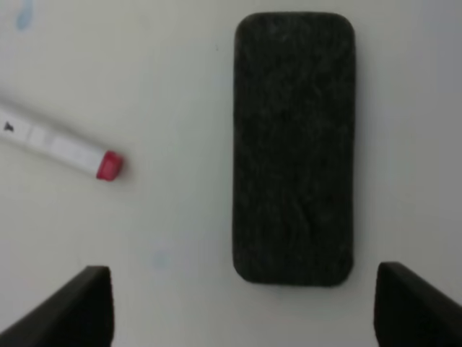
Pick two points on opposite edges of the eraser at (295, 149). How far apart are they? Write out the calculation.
Actual span ≈ 5.0 cm
Edge pixels: (233, 148), (353, 150)
Apparent span = √((353 − 233)² + (150 − 148)²) = 120 px
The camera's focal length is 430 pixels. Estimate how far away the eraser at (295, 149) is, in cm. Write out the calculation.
Distance = focal length × actual span / apparent span = 430 × 5.0 / 120 = 17.9 cm
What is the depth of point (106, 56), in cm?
19.2
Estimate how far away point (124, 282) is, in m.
0.20
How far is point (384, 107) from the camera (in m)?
0.19
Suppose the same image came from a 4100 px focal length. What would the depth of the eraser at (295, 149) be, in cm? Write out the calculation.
Distance = focal length × actual span / apparent span = 4100 × 5.0 / 120 = 170.8 cm
